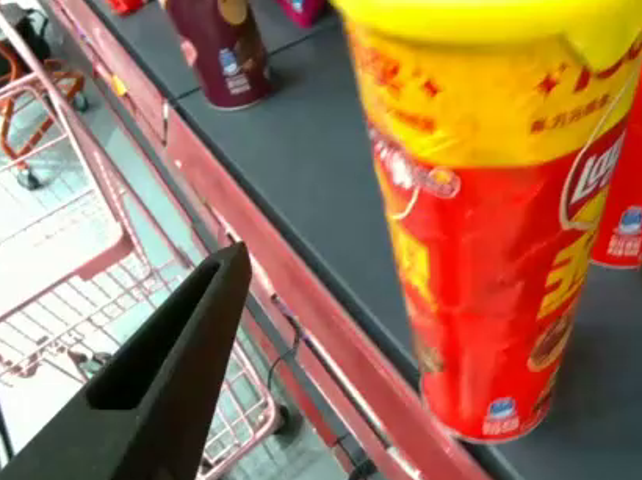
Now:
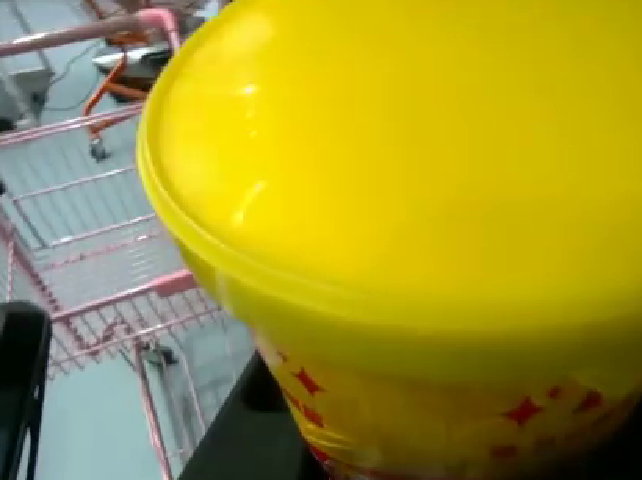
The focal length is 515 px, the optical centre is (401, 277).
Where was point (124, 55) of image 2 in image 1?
out of view
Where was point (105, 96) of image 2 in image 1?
out of view
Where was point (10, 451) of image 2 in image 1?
out of view
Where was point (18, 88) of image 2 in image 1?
out of view
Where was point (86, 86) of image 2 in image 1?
out of view
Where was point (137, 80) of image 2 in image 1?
out of view
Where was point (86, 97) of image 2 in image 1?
out of view
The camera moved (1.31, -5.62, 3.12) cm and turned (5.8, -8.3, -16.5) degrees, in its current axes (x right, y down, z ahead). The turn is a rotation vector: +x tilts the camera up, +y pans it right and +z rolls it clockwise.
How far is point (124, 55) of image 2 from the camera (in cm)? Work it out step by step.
Match in image 1: out of view, so can't triangulate
Depth by eye ~ 219.8 cm
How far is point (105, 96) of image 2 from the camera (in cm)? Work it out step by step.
Match in image 1: out of view, so can't triangulate
Depth by eye ~ 224.2 cm
